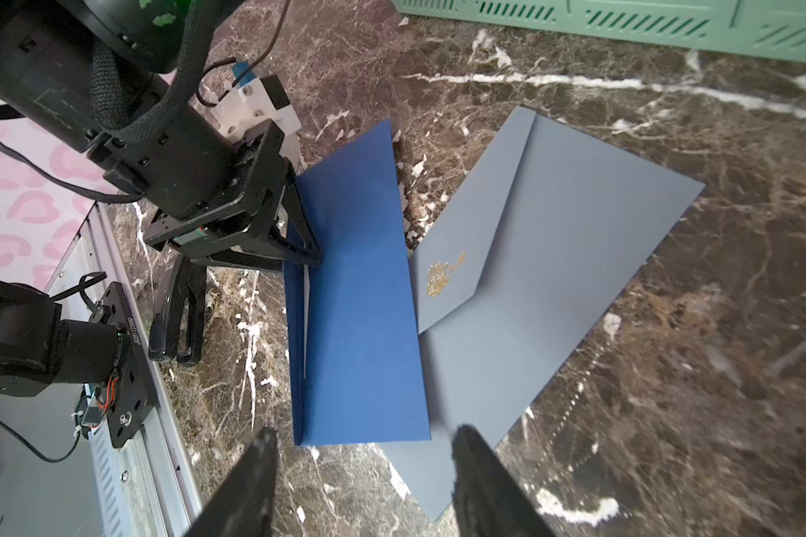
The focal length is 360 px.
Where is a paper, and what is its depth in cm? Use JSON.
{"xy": [358, 380], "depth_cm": 24.8}
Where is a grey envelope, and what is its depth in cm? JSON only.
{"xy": [561, 211], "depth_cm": 21.0}
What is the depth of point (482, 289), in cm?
22.2
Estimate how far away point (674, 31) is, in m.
0.195
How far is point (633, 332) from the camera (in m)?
0.179
